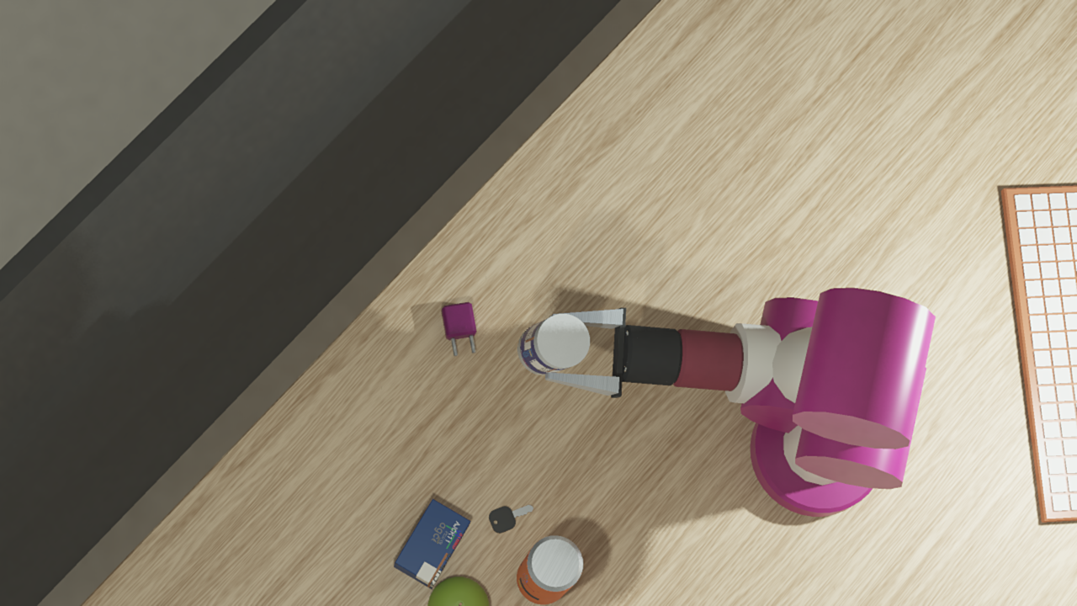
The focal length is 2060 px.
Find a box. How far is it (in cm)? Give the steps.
Location: (432, 544)
Edges: (412, 578), (451, 510)
Size in pixels = sqrt((451 - 412)**2 + (578 - 510)**2) = 78 px
Actual size ~ 7.7 cm
Distance from the camera = focal length * actual size / size in pixels = 2060 * 7.7 / 78 = 203.4 cm
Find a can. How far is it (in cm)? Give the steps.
Location: (549, 570)
Edges: (530, 551), (568, 589)
Size in pixels = sqrt((568 - 530)**2 + (589 - 551)**2) = 54 px
Actual size ~ 5.1 cm
Distance from the camera = focal length * actual size / size in pixels = 2060 * 5.1 / 54 = 194.6 cm
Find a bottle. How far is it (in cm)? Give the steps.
Location: (554, 344)
Edges: (542, 322), (565, 368)
Size in pixels = sqrt((565 - 542)**2 + (368 - 322)**2) = 51 px
Actual size ~ 4.8 cm
Distance from the camera = focal length * actual size / size in pixels = 2060 * 4.8 / 51 = 193.9 cm
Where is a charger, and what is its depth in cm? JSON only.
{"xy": [459, 324], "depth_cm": 211.1}
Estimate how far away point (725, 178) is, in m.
2.20
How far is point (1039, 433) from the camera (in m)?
2.15
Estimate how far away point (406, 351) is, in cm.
211.9
